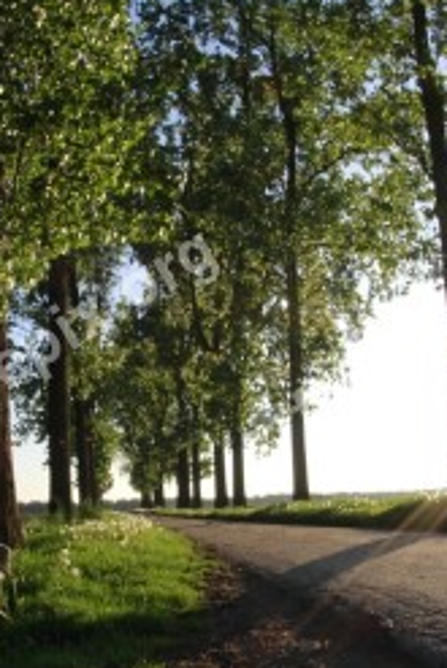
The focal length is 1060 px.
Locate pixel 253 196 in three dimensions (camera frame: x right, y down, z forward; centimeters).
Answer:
(90, -437, 3464)

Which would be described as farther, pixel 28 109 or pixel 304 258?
pixel 304 258

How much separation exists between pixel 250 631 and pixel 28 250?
7705mm

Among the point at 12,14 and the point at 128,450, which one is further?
the point at 128,450

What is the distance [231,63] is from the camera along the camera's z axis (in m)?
37.1

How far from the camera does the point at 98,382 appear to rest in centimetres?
4709

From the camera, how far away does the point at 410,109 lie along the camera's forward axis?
26.7 m

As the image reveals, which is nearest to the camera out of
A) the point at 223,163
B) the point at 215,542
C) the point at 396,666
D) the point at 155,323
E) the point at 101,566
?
the point at 396,666

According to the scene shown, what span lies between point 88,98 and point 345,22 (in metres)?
12.4

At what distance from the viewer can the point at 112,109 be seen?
16277 mm

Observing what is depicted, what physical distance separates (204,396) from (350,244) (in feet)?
39.4

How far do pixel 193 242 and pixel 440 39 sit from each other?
1297 centimetres

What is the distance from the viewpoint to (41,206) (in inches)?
589

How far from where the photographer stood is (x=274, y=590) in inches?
439

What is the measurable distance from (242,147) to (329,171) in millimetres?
3238

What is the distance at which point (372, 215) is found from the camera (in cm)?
2918

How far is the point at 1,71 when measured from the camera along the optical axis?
14.1m

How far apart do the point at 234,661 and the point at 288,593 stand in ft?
9.64

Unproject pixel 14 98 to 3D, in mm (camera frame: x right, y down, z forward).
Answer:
(-2814, -3145, 14357)

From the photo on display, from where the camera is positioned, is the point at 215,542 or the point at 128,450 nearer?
the point at 215,542

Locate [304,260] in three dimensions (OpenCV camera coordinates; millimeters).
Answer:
(2724, -2445, 36984)

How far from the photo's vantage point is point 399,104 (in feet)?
87.0

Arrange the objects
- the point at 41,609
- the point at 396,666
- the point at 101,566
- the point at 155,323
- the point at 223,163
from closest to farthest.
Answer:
1. the point at 396,666
2. the point at 41,609
3. the point at 101,566
4. the point at 223,163
5. the point at 155,323
